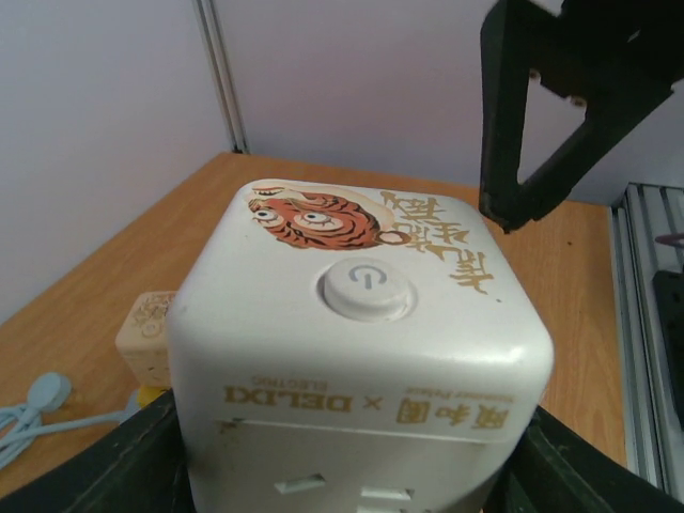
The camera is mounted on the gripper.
(1) Camera-wise, pixel (x=236, y=278) or pixel (x=49, y=53), which is closer?
Solution: I'd say pixel (x=236, y=278).
(2) Let me check the distance from pixel (x=236, y=278) to pixel (x=49, y=53).
Solution: My estimate is 63.3 centimeters.
(3) Pixel (x=618, y=152) and pixel (x=666, y=428): which of them is farther from the lens?
Solution: Pixel (x=618, y=152) is the farther one.
(4) Please identify which of pixel (x=445, y=56) and pixel (x=37, y=413) is nearest the camera.
Solution: Pixel (x=37, y=413) is nearer the lens.
(5) Could you estimate how far pixel (x=532, y=154) is from the camera?
Solution: About 66.9 centimeters from the camera.
